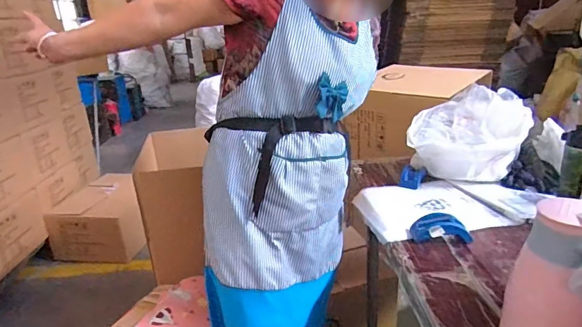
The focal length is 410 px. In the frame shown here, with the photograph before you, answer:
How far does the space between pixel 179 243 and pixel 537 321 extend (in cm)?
106.0

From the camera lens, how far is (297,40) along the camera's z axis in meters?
0.85

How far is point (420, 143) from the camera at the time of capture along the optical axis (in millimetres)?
1310

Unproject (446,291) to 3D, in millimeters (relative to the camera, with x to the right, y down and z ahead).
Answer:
(313, 257, 823)

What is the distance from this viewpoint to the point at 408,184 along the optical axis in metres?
1.29

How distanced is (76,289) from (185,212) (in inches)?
49.01

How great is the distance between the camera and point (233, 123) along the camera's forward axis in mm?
923

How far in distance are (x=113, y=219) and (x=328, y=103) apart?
1.84 m

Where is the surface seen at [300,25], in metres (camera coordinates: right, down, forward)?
(0.021, -0.287, 0.849)

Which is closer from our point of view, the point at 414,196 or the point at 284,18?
the point at 284,18

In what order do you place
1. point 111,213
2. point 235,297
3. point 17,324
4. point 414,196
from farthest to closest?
point 111,213, point 17,324, point 414,196, point 235,297

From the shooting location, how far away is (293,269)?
0.96m

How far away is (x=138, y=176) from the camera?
1342mm

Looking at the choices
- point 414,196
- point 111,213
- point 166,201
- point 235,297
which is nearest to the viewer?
point 235,297

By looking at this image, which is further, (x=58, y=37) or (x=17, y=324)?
(x=17, y=324)

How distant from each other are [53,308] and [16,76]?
131.2 centimetres

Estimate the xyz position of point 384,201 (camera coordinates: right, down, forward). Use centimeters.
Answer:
(27.0, 11.1, 118.8)

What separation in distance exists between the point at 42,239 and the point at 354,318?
72.95 inches

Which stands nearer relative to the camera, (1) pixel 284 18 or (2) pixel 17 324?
(1) pixel 284 18

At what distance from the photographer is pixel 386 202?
1183mm

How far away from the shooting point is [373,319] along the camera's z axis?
1.44 metres

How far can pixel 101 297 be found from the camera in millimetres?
2077

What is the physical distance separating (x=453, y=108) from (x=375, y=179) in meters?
0.34
